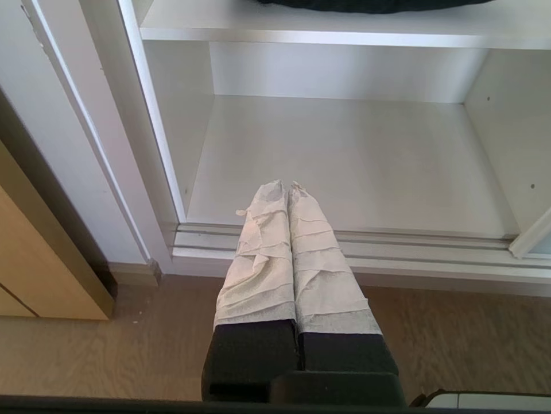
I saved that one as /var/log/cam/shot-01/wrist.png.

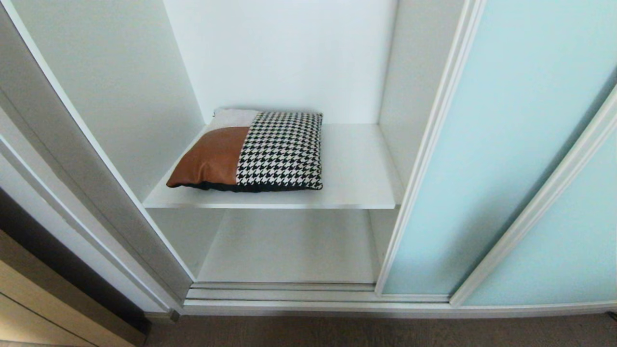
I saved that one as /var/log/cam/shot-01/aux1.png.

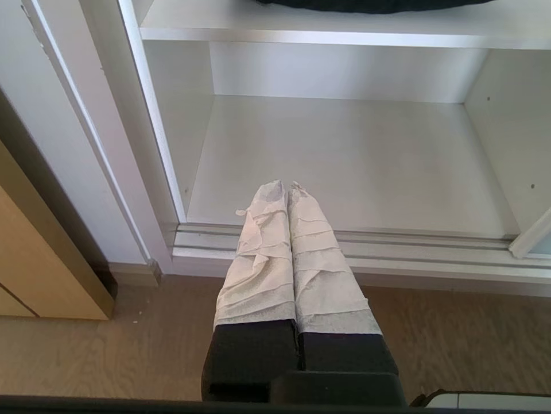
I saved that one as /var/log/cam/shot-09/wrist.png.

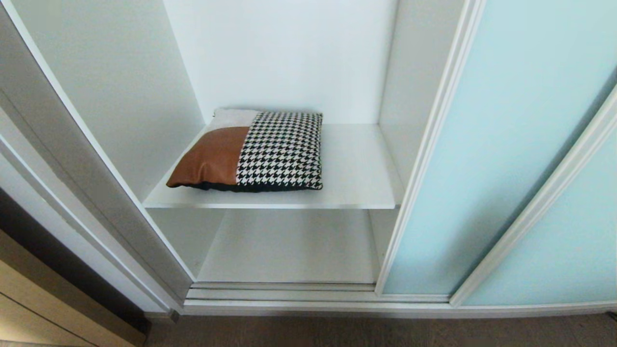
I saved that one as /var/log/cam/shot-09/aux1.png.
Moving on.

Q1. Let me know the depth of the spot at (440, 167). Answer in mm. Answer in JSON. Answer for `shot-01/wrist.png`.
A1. {"result_mm": 1000}

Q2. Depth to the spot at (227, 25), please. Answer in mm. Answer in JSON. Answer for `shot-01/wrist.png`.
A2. {"result_mm": 507}

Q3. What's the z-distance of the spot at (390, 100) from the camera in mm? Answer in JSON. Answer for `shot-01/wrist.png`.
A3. {"result_mm": 1178}

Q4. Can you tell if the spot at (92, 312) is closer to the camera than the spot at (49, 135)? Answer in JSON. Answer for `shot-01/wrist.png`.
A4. {"result": false}

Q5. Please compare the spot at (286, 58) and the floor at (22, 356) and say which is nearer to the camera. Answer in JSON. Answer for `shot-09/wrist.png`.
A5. {"result": "floor at (22, 356)"}

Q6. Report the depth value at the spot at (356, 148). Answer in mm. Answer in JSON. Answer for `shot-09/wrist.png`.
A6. {"result_mm": 1035}

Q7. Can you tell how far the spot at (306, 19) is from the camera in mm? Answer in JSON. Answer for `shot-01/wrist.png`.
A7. {"result_mm": 520}

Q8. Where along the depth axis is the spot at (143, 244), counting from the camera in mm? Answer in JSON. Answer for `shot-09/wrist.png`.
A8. {"result_mm": 739}

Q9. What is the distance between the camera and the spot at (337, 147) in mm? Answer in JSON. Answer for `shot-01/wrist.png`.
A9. {"result_mm": 1032}

